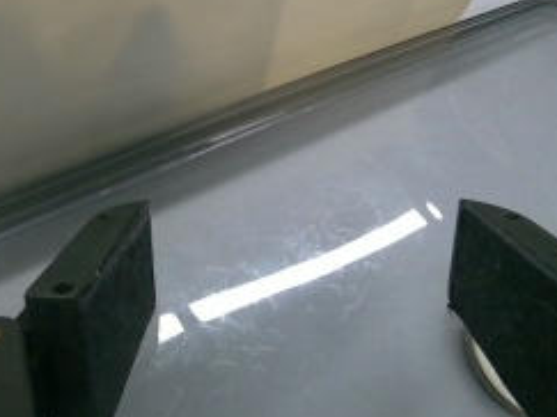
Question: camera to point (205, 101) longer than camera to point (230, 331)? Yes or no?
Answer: yes

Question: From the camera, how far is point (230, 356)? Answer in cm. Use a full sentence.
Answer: The z-distance from the camera to point (230, 356) is 11.5 centimetres.

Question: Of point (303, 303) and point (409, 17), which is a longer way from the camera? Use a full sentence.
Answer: Of point (303, 303) and point (409, 17), the more remote from the camera is point (409, 17).

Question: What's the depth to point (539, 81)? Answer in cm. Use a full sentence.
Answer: Point (539, 81) has a depth from the camera of 19.1 centimetres.

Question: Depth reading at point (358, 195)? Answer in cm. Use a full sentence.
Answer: The distance from the camera to point (358, 195) is 14.7 centimetres.

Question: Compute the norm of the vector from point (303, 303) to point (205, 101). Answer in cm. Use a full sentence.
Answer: distance from point (303, 303) to point (205, 101) is roughly 6.4 centimetres

